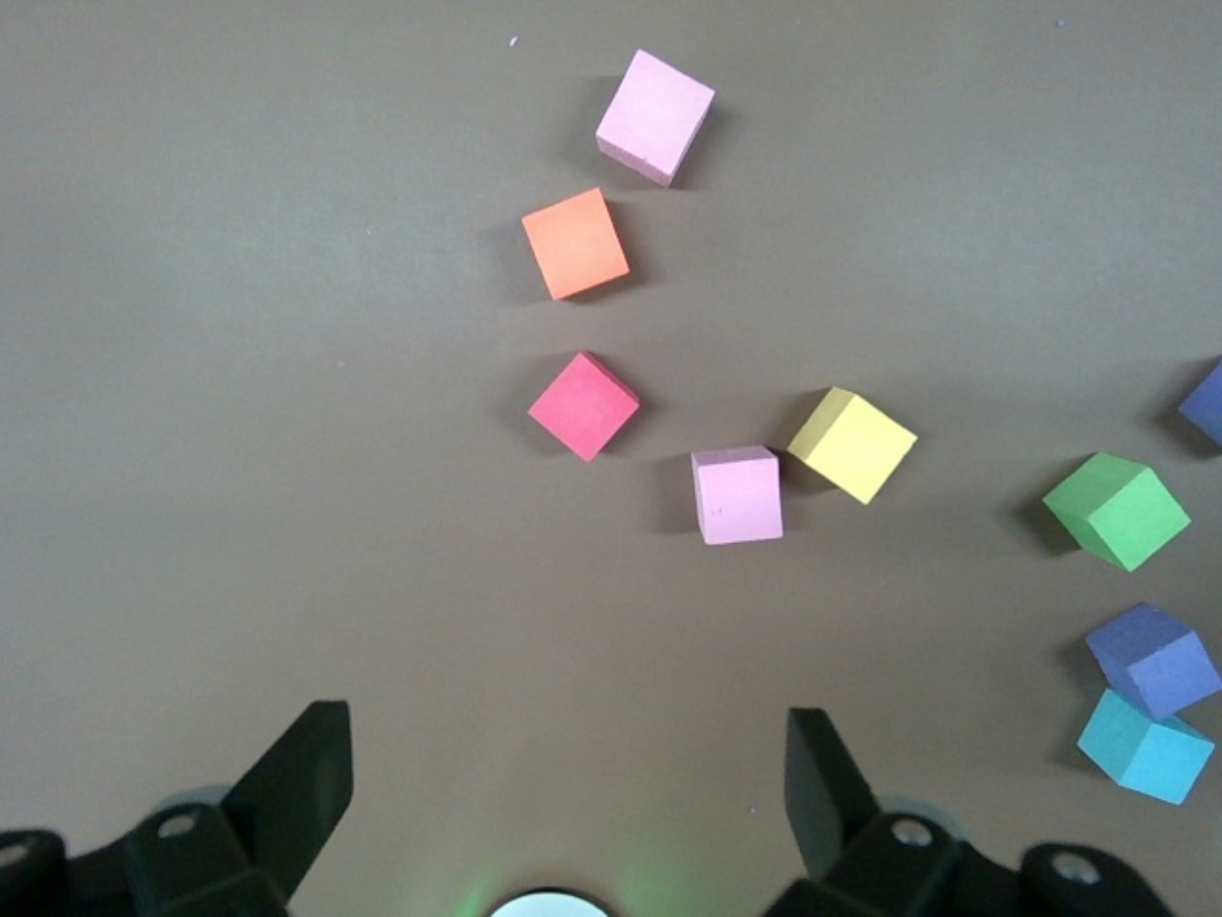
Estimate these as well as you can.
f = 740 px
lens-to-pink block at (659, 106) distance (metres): 0.508
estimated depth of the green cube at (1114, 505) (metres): 0.562
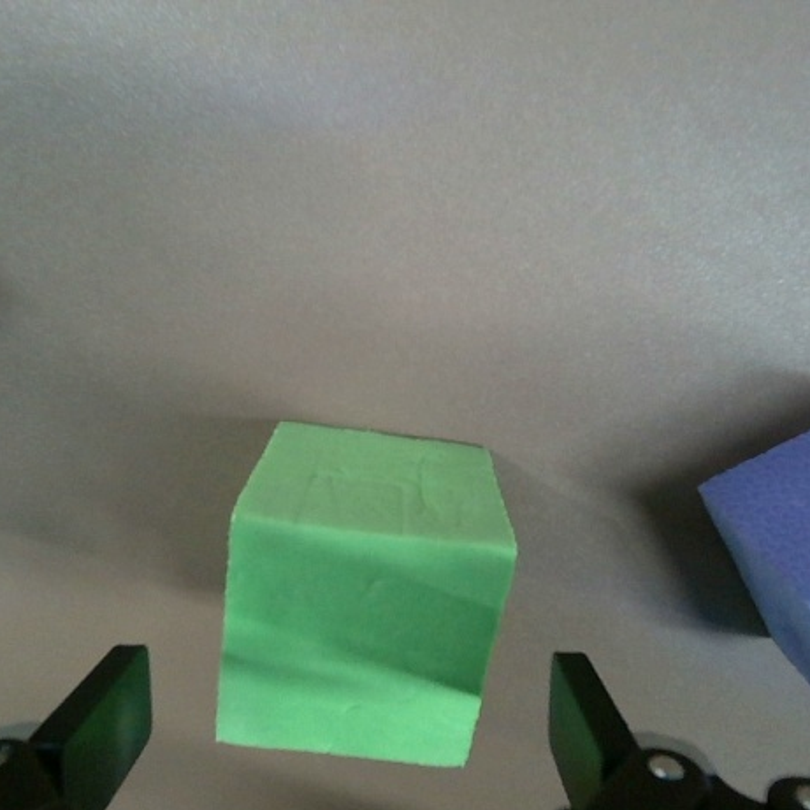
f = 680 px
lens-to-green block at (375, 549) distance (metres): 0.141
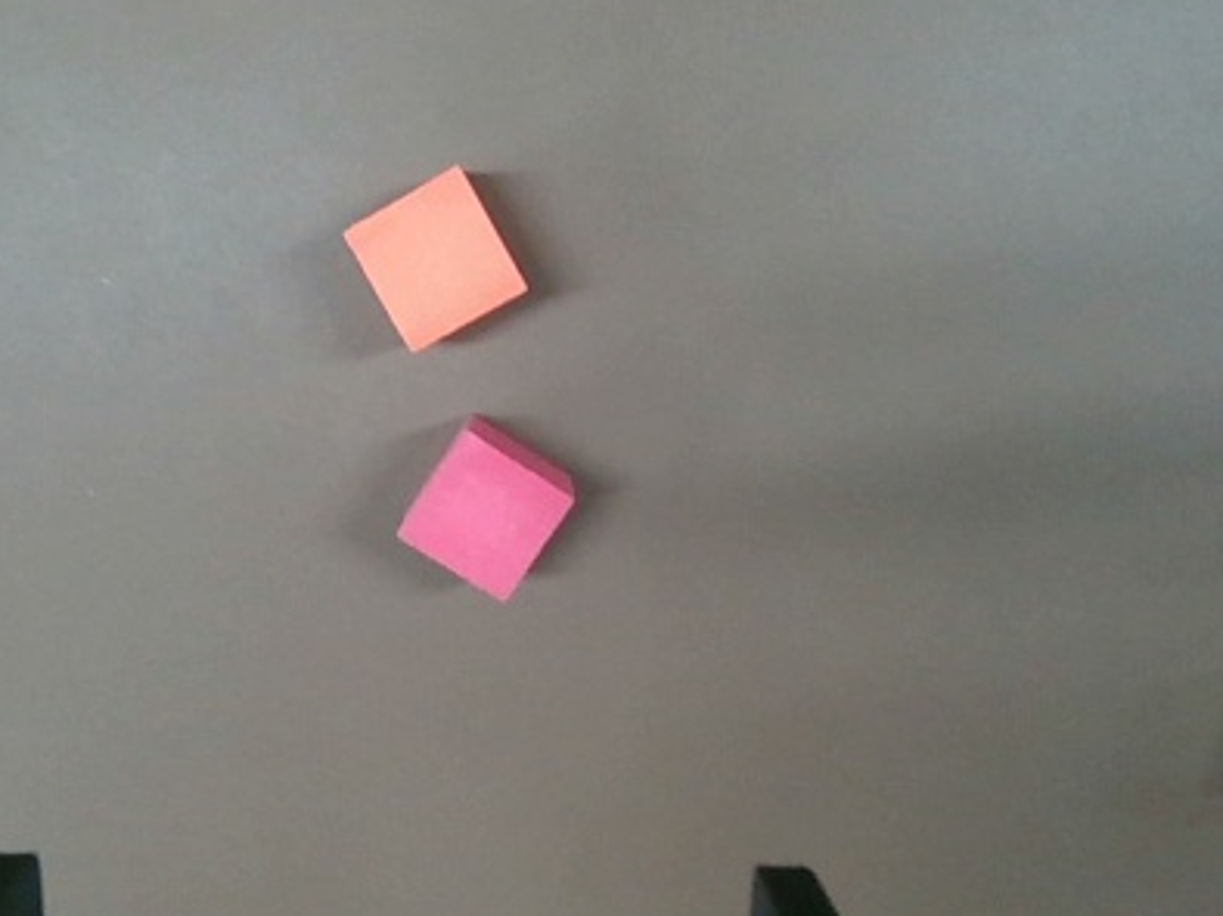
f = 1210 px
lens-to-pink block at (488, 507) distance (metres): 0.551
